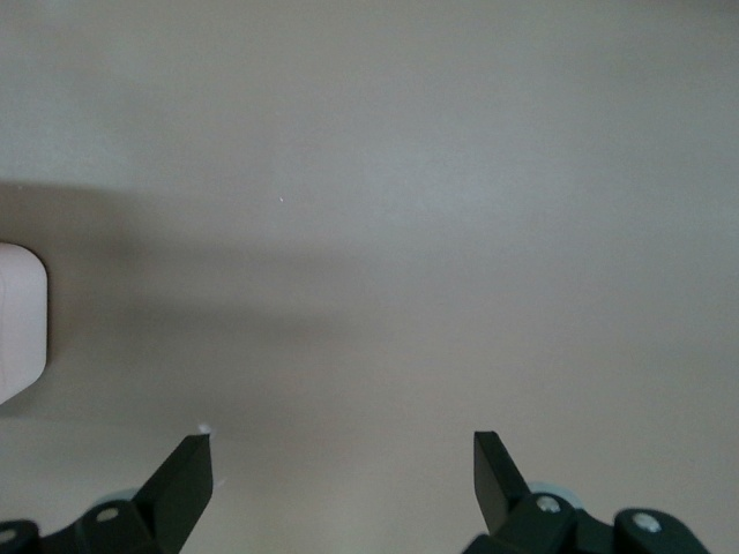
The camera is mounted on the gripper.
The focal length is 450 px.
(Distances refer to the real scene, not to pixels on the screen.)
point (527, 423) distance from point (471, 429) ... 8.1 centimeters
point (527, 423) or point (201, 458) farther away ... Point (527, 423)
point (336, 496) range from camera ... 65.1 centimeters
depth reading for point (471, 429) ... 64.2 centimeters
